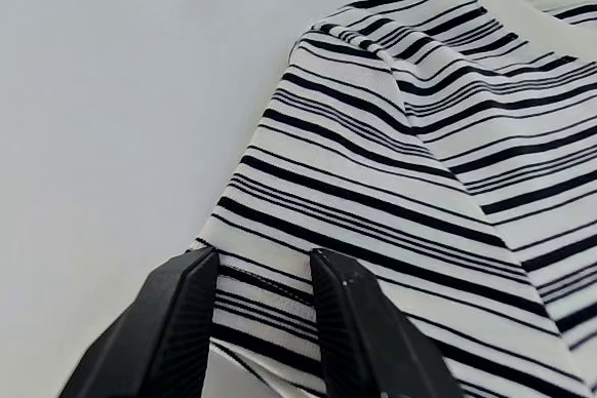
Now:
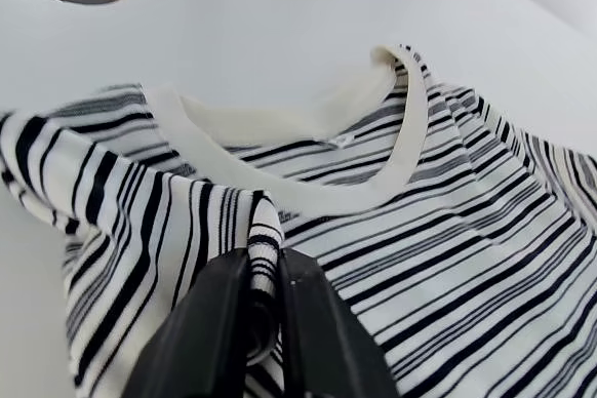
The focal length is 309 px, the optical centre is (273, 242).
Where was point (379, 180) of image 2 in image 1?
out of view
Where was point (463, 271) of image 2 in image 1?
out of view
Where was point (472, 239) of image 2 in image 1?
out of view
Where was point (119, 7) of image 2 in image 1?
out of view
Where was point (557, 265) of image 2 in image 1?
out of view
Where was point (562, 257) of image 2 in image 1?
out of view
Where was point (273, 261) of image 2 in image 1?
moved
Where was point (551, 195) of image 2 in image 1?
out of view
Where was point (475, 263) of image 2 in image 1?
out of view
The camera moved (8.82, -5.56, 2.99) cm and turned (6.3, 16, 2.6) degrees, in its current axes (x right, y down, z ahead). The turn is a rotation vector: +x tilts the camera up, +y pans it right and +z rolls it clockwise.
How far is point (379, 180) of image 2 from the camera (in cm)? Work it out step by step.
In image 1: out of view, so can't triangulate
Depth by eye ≈ 16.6 cm
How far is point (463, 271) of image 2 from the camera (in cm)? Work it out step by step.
In image 1: out of view, so can't triangulate
Depth by eye ≈ 15.0 cm
